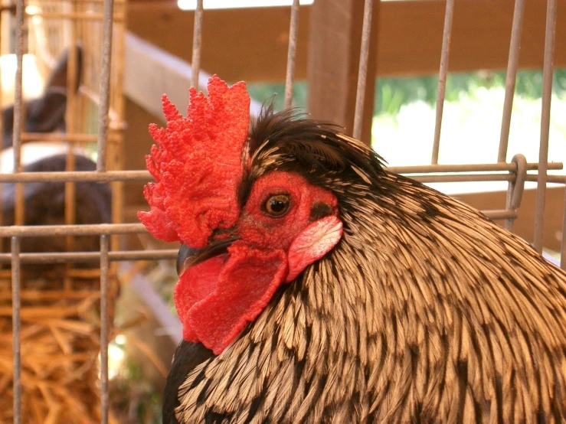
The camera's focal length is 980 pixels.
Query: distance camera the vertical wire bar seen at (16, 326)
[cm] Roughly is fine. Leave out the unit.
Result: 42
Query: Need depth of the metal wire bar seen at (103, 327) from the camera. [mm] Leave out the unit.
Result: 423
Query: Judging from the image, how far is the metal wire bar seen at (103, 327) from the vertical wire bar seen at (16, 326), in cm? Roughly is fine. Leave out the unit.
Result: 4
